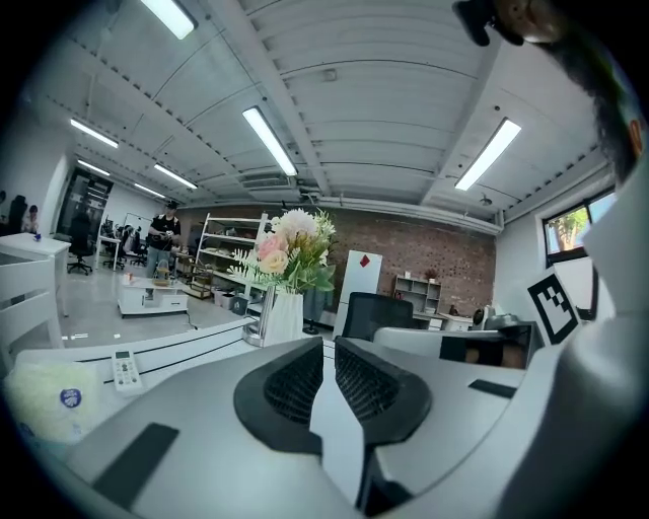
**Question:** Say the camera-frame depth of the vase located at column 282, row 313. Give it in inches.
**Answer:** 10.0 inches

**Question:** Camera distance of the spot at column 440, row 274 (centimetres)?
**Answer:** 248.9 centimetres

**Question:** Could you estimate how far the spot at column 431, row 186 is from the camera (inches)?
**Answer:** 77.8 inches

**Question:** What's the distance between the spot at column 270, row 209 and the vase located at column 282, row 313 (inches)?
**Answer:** 148.7 inches

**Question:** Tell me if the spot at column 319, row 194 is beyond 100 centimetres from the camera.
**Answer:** yep

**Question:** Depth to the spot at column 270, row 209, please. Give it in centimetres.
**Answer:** 352.0 centimetres

